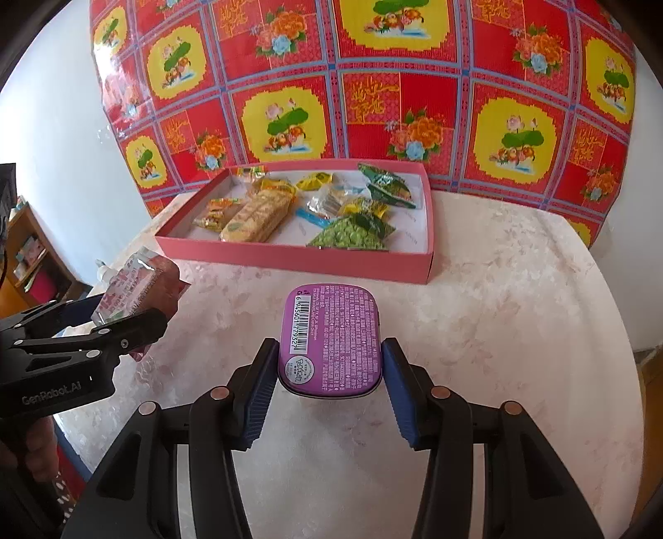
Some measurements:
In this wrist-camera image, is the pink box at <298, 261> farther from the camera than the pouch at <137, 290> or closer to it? farther
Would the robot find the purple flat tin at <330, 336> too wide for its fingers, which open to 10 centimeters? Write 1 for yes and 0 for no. 0
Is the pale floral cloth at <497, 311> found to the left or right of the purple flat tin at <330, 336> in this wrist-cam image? right
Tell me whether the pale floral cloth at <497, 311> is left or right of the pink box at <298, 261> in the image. right
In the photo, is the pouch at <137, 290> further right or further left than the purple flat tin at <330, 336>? left
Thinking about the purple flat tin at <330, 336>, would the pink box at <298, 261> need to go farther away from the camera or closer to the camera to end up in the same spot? closer
